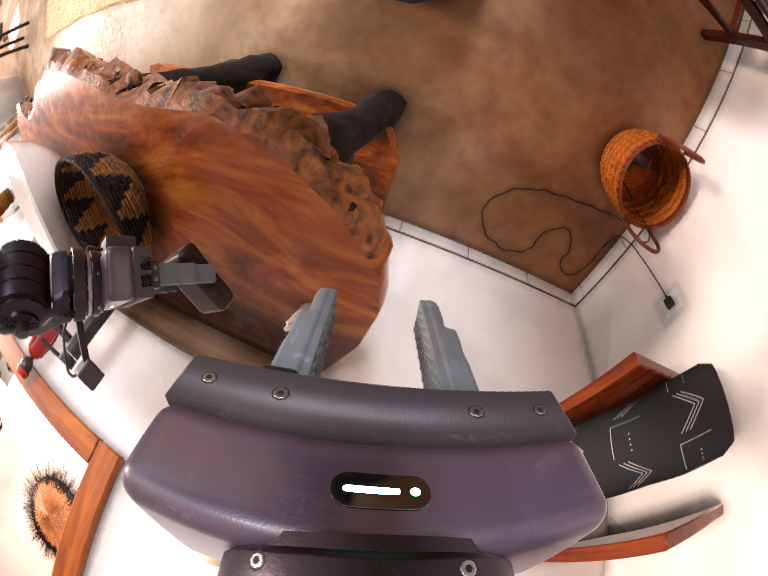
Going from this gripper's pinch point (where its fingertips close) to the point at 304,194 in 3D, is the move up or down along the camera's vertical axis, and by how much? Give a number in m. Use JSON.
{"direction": "up", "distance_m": 0.132}

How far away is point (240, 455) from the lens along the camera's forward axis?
0.153ft

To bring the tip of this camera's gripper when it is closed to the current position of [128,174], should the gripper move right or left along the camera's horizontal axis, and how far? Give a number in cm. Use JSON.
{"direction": "left", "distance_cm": 43.4}

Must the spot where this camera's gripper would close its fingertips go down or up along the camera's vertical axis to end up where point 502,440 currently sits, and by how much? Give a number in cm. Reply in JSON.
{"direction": "down", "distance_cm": 2.5}

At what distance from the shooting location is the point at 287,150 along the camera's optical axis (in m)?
0.313

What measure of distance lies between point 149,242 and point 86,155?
0.209 metres

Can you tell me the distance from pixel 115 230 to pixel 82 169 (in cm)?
26.8

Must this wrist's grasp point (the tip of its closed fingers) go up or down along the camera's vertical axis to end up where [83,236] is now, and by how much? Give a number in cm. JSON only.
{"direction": "up", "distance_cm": 12.8}

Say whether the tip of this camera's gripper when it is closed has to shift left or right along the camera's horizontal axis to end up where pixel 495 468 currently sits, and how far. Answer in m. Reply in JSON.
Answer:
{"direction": "right", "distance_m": 0.028}

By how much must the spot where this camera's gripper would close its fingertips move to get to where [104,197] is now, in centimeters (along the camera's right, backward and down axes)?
(-41.6, -11.4, -14.8)

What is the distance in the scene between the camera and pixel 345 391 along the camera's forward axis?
7.1 cm

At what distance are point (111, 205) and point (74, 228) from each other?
28.7cm

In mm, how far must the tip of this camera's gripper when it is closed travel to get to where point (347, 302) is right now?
316

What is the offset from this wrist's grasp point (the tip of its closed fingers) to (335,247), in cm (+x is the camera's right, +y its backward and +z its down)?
(-6.4, -23.7, -6.9)

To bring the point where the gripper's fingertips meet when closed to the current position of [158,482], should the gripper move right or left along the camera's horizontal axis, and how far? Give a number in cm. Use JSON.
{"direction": "left", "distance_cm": 3.9}

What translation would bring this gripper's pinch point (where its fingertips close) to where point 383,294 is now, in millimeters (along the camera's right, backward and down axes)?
(3, -306, -2)

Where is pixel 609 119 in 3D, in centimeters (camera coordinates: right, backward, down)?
(83.4, -71.7, -62.3)

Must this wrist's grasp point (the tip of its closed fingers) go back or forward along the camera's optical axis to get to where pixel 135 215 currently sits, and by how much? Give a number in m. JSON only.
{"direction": "forward", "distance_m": 0.183}

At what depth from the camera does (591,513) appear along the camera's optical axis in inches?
1.50

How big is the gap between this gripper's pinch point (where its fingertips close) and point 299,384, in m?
0.095
